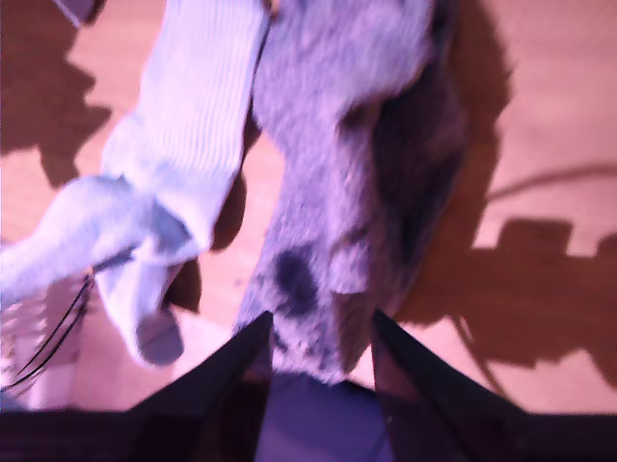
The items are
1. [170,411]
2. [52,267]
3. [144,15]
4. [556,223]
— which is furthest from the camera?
[144,15]

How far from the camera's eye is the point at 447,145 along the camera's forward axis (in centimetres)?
19.7

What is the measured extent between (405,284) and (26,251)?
20.5cm

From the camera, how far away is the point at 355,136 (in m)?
0.160

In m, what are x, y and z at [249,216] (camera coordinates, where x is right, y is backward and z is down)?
(-0.038, -0.255, -0.010)

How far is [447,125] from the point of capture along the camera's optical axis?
0.194 metres

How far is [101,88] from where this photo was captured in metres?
0.301

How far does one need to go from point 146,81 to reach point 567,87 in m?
0.234

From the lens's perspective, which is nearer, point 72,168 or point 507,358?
point 507,358

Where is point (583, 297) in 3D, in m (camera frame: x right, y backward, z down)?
(0.114, -0.186, 0.027)

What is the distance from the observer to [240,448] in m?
0.096

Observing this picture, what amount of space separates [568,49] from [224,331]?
0.745ft

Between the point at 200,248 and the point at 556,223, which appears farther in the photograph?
the point at 200,248

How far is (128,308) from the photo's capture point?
0.250m

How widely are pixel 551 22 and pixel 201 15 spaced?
6.93 inches

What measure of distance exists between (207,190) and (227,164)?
2.0cm

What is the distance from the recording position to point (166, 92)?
0.271 meters

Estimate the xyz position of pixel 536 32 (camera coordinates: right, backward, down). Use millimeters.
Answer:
(97, -192, -88)

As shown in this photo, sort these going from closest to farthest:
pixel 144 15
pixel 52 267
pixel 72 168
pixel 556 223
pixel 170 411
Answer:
1. pixel 170 411
2. pixel 556 223
3. pixel 52 267
4. pixel 144 15
5. pixel 72 168

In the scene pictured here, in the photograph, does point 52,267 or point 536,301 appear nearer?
point 536,301

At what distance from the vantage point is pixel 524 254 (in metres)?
0.195

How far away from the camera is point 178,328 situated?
28.0 cm
